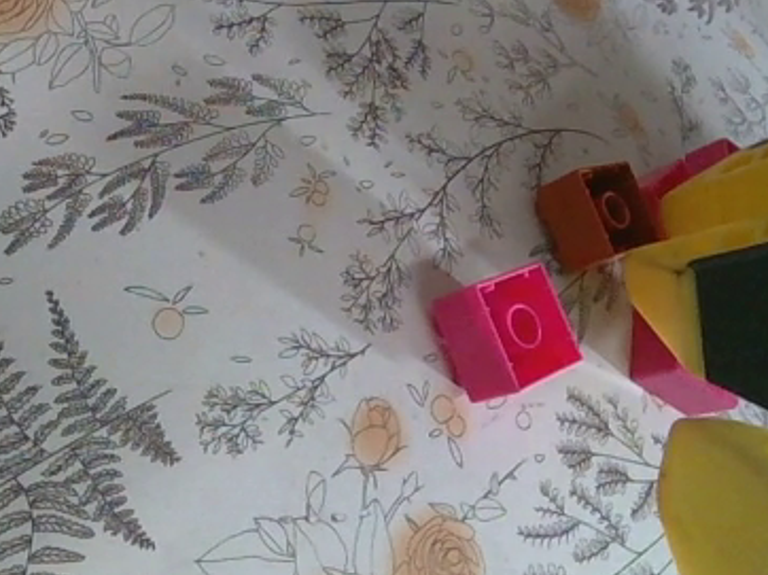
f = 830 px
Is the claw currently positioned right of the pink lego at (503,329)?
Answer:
No
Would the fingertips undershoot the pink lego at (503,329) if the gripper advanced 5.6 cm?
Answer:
Yes
